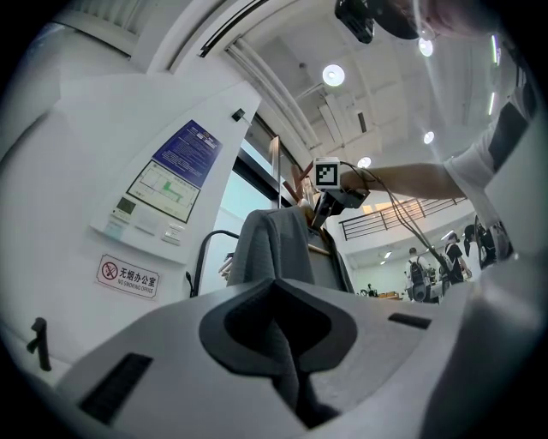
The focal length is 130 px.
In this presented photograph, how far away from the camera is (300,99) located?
268.2 centimetres

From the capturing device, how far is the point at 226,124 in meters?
0.966

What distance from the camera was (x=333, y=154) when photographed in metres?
4.302

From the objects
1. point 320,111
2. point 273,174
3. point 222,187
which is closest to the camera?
point 222,187

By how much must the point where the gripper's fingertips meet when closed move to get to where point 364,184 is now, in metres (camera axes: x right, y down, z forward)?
(0.239, -0.141, 0.189)

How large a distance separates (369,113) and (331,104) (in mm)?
1575

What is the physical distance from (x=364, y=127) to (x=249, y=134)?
3.017 metres

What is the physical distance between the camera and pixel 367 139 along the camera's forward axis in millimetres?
3704

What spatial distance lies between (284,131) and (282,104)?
0.667 meters

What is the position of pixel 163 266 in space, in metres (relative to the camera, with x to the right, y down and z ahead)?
(-0.454, 0.204, 0.424)

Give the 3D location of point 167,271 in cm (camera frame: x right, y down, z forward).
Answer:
(-44.0, 22.7, 43.0)

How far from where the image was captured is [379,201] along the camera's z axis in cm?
436.6

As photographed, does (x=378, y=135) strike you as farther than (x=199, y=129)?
Yes

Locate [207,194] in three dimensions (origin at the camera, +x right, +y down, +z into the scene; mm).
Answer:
(-361, -129, 671)

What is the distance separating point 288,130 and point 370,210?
4332 millimetres

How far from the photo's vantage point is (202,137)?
0.721m

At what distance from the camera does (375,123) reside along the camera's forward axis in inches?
124.47

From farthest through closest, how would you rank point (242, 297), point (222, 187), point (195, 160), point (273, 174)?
point (273, 174), point (222, 187), point (195, 160), point (242, 297)

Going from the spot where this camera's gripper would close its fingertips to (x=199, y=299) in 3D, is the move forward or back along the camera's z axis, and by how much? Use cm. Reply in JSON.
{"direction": "back", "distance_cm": 4.2}

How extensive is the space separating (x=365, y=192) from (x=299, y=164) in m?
3.862

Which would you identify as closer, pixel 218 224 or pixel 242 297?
pixel 242 297

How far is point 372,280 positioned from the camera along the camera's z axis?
14.506ft

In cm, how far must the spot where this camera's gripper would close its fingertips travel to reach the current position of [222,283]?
89.6

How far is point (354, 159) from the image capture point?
14.624 feet

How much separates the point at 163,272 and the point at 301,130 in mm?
3850

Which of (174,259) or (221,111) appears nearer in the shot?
(174,259)

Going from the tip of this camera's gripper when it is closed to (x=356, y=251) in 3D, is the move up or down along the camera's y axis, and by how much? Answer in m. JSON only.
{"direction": "down", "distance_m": 1.223}
